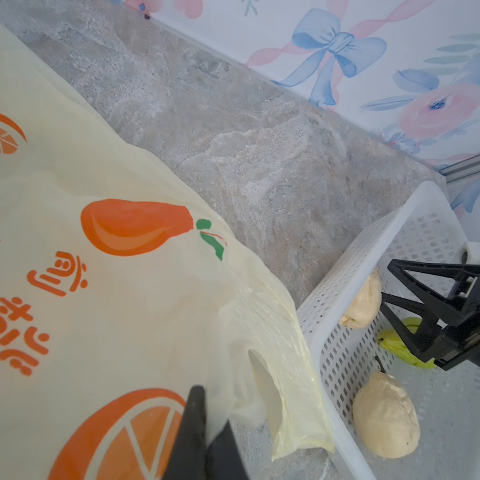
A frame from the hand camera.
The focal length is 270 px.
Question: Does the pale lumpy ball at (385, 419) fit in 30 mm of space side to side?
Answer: No.

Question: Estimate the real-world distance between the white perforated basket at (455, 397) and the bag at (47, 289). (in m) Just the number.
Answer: 0.507

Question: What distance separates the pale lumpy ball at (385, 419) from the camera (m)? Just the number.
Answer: 0.313

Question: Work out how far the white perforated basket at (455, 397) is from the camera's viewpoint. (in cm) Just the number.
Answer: 35.9

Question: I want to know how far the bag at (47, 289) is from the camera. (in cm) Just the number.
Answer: 21.2

